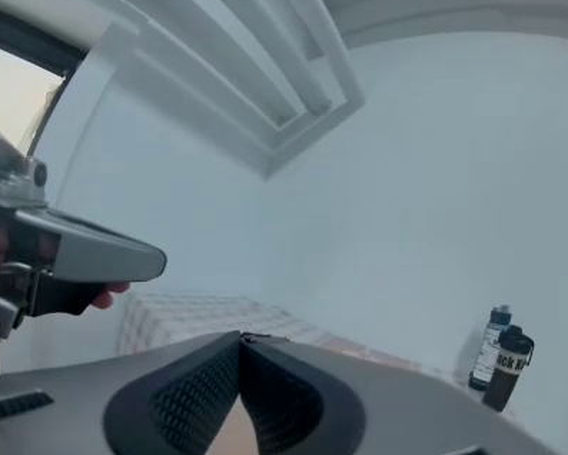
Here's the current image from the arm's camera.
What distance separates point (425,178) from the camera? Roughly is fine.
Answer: Approx. 84 centimetres
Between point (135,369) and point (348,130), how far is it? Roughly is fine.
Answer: Approx. 123 centimetres
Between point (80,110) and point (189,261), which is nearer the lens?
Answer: Point (80,110)
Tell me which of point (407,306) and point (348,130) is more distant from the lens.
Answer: Point (348,130)
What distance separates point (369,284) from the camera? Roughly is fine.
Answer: Approx. 85 centimetres
